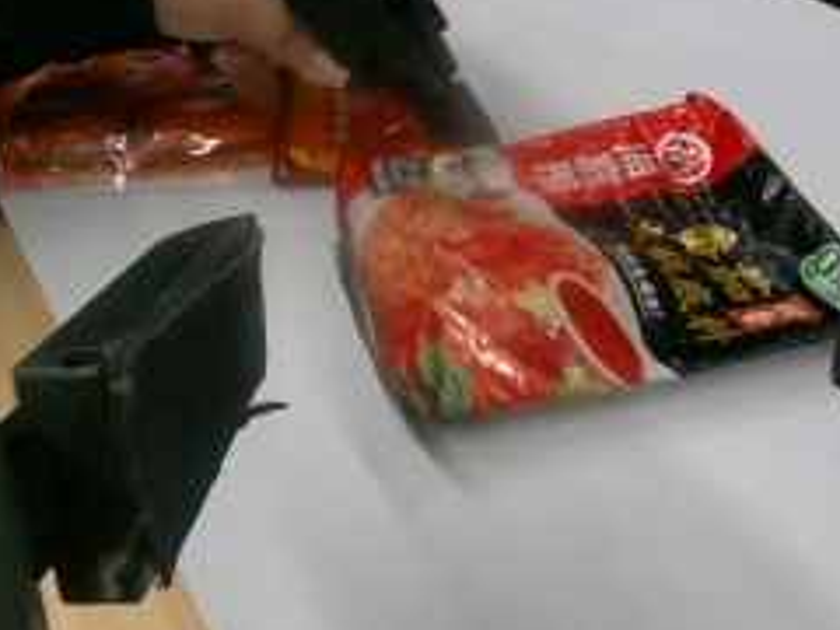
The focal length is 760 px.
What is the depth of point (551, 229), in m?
0.310
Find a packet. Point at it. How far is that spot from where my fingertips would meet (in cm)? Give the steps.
Where the fingertips would meet: at (534, 270), depth ≈ 11.2 cm
Packet: at (586, 260), depth ≈ 29.6 cm
Ahead = object depth − fingertip depth = 29.6 − 11.2 = 18.4 cm
Right of the fingertips ≈ 3.5 cm
Down from the fingertips ≈ 0.7 cm
Distance = √(ahead² + right² + down²) = √(18.4² + 3.5² + 0.7²) = 18.7 cm
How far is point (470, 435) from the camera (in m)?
0.276
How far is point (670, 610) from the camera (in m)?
0.230
